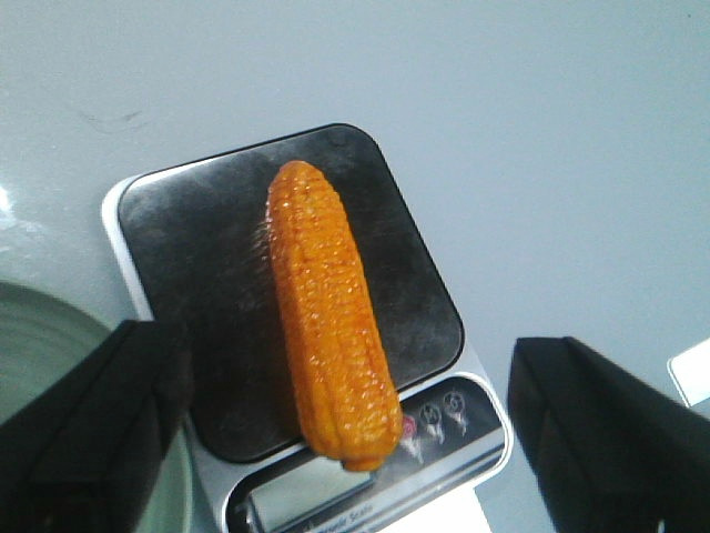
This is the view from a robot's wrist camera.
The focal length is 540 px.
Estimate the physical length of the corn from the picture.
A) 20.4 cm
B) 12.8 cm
B
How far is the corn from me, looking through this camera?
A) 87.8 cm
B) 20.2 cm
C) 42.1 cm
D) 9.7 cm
B
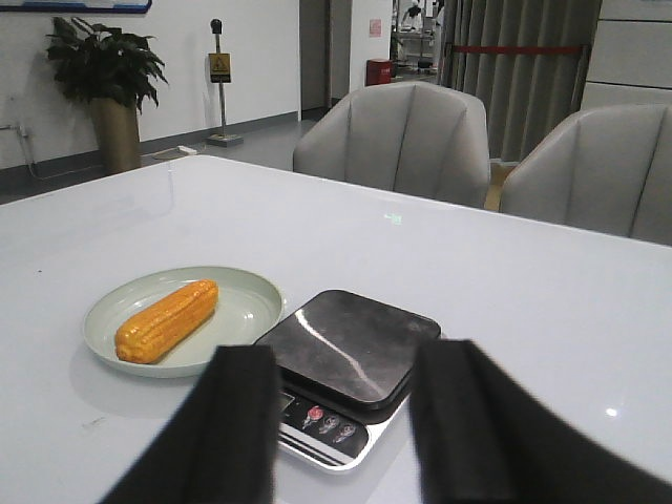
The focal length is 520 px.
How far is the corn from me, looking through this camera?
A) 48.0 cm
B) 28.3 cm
A
